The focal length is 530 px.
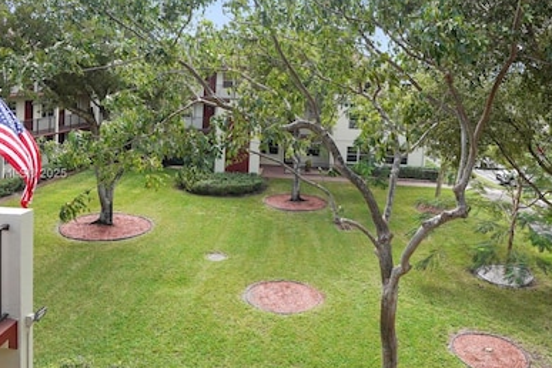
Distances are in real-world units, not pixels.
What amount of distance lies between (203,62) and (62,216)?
373 cm

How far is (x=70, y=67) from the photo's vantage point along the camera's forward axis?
816 centimetres

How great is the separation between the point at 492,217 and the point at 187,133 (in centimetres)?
1095

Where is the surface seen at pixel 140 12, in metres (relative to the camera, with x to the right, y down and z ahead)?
(-1.94, -2.50, 8.04)

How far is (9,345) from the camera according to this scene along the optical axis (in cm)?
552

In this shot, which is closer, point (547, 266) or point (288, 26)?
point (288, 26)

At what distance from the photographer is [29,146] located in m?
7.03

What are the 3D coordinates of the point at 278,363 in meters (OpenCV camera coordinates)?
(0.08, 3.48, 10.55)

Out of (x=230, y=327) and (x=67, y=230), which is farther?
(x=67, y=230)

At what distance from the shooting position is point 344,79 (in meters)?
9.14

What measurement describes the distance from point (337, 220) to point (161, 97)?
3.69 meters

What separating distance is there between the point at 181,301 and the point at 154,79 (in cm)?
674

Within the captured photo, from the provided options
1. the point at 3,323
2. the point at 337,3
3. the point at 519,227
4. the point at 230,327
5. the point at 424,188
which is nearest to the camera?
the point at 3,323

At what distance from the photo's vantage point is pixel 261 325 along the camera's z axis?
1216cm

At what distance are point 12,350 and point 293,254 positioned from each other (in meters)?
12.3

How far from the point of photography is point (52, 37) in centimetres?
1808

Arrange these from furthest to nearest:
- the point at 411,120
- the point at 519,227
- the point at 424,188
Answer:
1. the point at 424,188
2. the point at 519,227
3. the point at 411,120

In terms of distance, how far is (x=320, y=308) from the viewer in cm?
1316

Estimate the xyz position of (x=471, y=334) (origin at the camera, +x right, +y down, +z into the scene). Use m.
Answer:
(4.45, 3.43, 11.79)

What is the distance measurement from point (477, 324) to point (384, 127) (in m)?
5.96

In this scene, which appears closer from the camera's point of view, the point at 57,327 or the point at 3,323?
the point at 3,323

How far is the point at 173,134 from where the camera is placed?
320 inches

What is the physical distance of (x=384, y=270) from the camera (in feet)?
25.9
